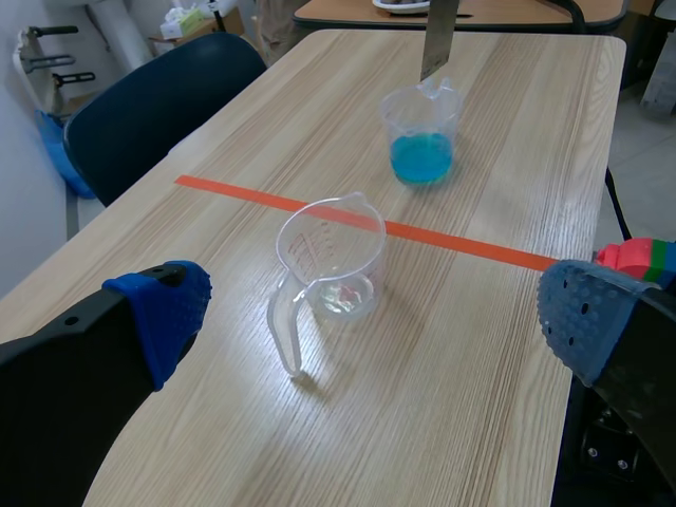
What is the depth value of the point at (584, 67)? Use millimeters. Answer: 631 millimeters
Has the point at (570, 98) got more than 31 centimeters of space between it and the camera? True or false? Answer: true
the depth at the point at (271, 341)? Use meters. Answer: 0.396 meters
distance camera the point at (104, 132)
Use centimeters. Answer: 65.5 centimeters
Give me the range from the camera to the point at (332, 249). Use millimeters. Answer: 418 millimeters
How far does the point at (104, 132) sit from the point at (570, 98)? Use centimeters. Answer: 70.5 centimeters
